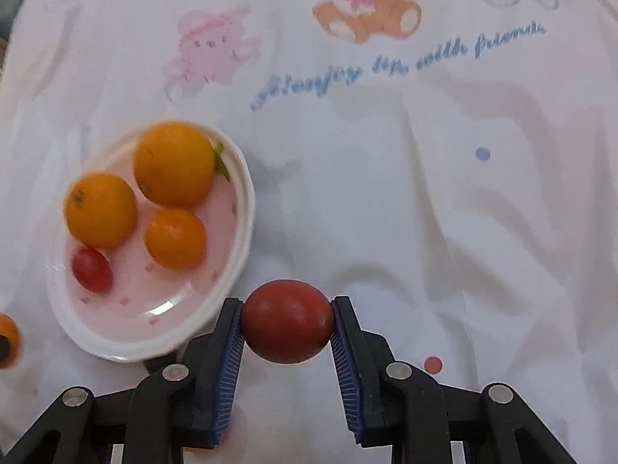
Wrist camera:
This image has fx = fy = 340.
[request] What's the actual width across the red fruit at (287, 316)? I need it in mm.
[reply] Around 30 mm, I'd say.
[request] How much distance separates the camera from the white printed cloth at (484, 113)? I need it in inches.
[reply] Somewhere near 7.9 in.
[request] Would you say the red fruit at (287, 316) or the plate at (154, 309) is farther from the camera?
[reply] The plate sits farther back.
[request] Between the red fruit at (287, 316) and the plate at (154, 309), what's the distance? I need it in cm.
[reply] 16.6 cm or so.
